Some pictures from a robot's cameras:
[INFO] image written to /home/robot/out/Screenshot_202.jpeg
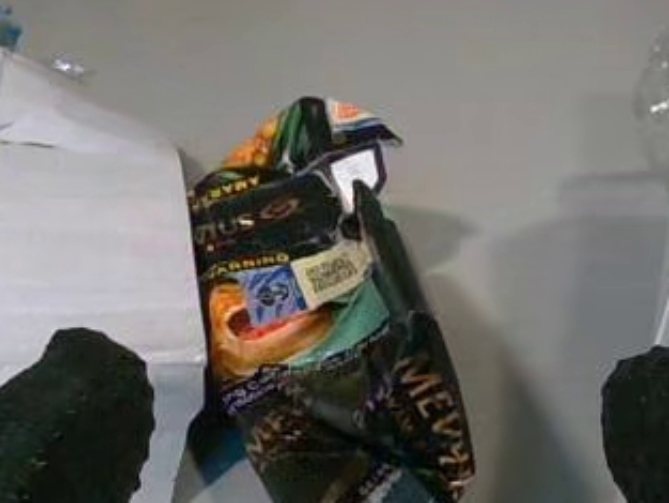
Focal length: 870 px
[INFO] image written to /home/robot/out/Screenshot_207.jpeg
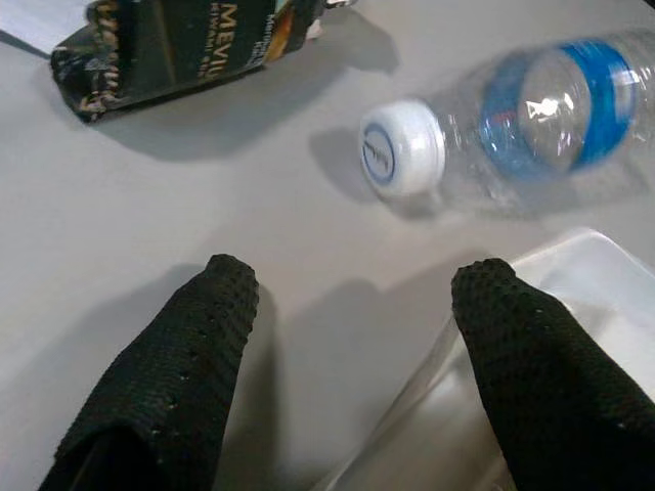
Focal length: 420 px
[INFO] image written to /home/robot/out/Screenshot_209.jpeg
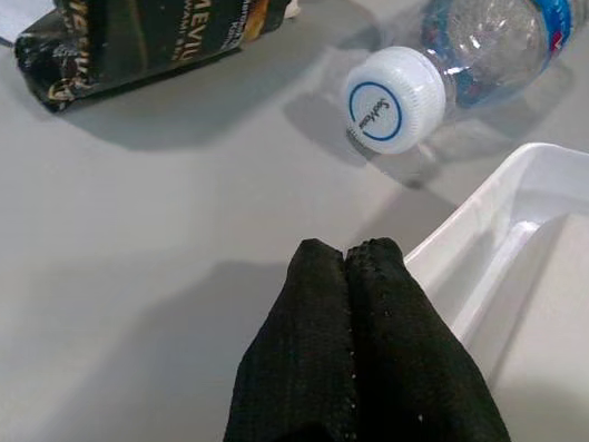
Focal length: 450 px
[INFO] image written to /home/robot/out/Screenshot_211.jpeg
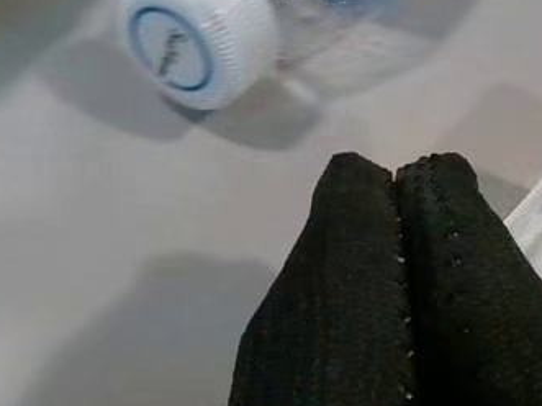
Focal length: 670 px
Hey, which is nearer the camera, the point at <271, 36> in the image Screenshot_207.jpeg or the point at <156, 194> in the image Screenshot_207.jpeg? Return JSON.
{"estimate": "point at <156, 194> in the image Screenshot_207.jpeg"}

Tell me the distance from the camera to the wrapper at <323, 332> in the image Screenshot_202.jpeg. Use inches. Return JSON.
{"estimate_in": 6.8}

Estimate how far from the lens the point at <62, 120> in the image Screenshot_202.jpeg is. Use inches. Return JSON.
{"estimate_in": 9.4}

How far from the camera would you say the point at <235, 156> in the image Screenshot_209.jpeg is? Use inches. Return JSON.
{"estimate_in": 5.9}

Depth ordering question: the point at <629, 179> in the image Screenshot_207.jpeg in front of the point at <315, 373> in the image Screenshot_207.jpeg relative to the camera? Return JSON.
{"estimate": false}

